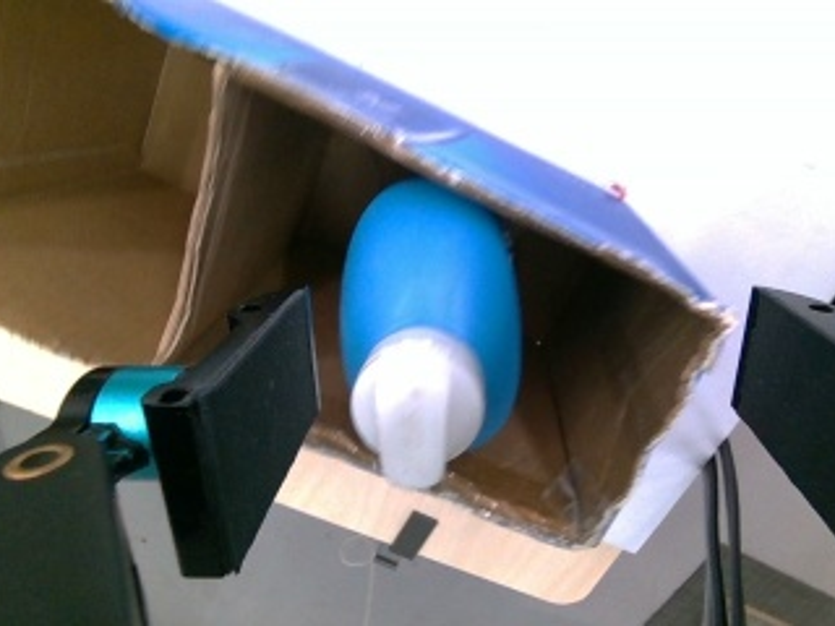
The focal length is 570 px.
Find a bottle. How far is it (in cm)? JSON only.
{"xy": [429, 298], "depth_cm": 14.6}
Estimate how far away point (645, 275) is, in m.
0.153
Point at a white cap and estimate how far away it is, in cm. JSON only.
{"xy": [418, 395], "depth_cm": 12.9}
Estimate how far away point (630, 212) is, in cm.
27.4
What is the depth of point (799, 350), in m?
0.091
